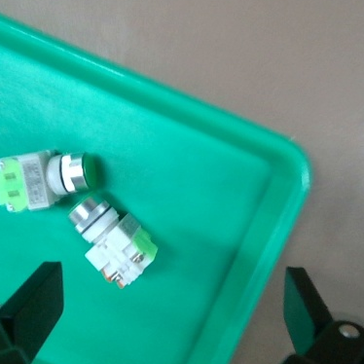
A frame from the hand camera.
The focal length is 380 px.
(1) How far in the gripper's pointing direction does the smooth green plastic tray at (174, 161) lie beyond the fingertips?
Solution: Approximately 11.7 cm.
(2) In the camera's picture, would you move the gripper up or down to point at the smooth green plastic tray at (174, 161)?
Solution: Up.
